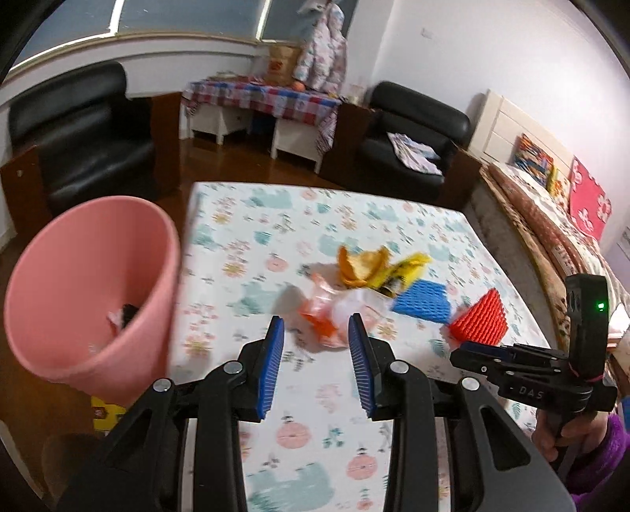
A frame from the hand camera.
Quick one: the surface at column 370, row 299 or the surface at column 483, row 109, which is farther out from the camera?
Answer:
the surface at column 483, row 109
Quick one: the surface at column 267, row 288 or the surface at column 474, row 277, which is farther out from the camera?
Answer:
the surface at column 474, row 277
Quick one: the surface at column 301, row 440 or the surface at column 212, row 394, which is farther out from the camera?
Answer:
the surface at column 301, row 440
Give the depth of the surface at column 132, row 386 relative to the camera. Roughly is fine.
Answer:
15 centimetres
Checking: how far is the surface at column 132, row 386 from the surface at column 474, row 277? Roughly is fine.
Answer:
46 centimetres
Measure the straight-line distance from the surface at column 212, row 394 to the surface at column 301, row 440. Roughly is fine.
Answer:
11 centimetres
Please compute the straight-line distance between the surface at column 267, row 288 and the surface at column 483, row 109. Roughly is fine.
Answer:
203 centimetres
